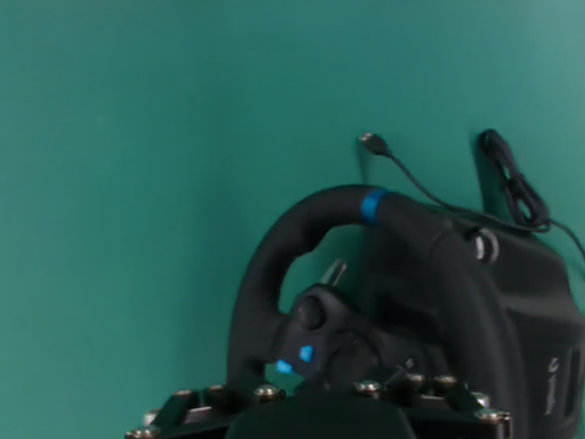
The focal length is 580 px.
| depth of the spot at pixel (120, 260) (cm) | 61 |
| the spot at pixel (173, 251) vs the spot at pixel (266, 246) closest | spot at pixel (266, 246) |
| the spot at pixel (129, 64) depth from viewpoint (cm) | 61 |
